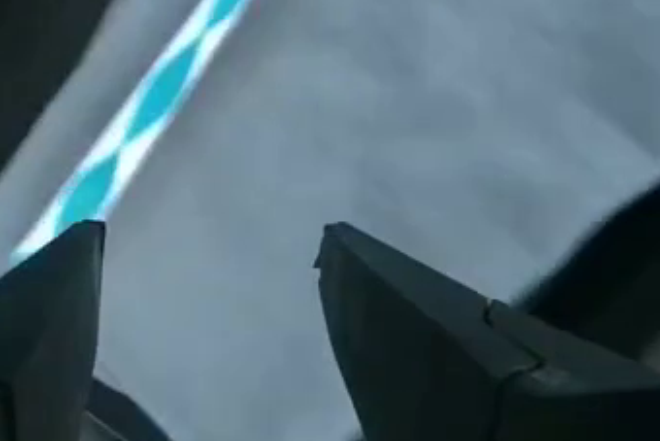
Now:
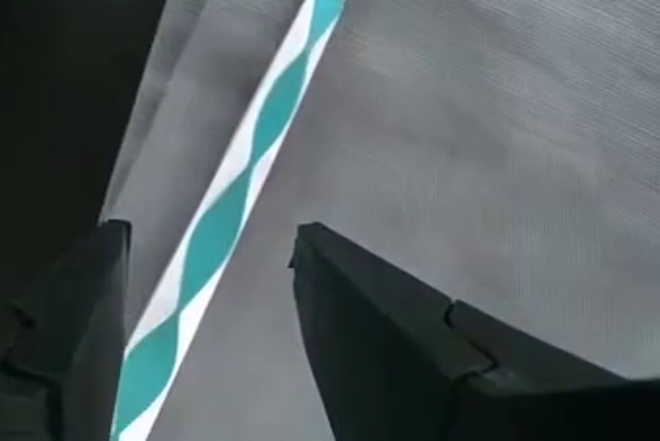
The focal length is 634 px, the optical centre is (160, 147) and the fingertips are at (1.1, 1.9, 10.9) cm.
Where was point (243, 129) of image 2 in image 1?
[203, 5]
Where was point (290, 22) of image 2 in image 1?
out of view
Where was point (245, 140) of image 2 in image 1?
[202, 16]
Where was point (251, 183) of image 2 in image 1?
[199, 53]
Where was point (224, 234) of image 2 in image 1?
[169, 91]
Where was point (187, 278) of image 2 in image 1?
[130, 125]
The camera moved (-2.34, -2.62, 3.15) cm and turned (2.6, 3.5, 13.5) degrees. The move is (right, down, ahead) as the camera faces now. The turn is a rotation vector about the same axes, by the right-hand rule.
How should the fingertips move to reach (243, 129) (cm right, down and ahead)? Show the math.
Match in image 1: (203, 5)
Lens distortion: small
Corrected for the turn = (203, 5) rotated by (-2.6, -3.5, -13.5) degrees = (134, 33)
Disparity in x = 134 - 243 = -109 px
Pixels from centre = 134 - 160 = -26 px
Depth = (focal length × move right - pixels from centre × move ahead) / disparity = (634 × (-2.34) - (-26) × 3.15) / (-109) = (-1483.56 - (-81.9)) / (-109) = -1401.66 / (-109) = 12.9 cm
Right of the camera = (x - centre x) × depth / focal length = (243 - 160) × 12.9 / 634 = 1.7 cm
Down from the camera = (y - centre y) × depth / focal length = (129 - 147) × 12.9 / 634 = -0.4 cm
From the fingertips = (right, down, depth) - fingertips = (1.7, -0.4, 12.9) - (1.1, 1.9, 10.9) = (0.6, -2.3, 2.0) cm
Between the fingers? no
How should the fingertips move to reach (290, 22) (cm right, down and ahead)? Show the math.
Match in image 1: out of view, so can't triangulate
Depth by eye ≈ 12.2 cm
Right of the camera = (x - centre x) × depth / focal length = (290 - 160) × 12.2 / 634 = 2.5 cm
Down from the camera = (y - centre y) × depth / focal length = (22 - 147) × 12.2 / 634 = -2.4 cm
From the fingertips = (right, down, depth) - fingertips = (2.5, -2.4, 12.2) - (1.1, 1.9, 10.9) = (1.4, -4.3, 1.3) cm
Between the fingers? no
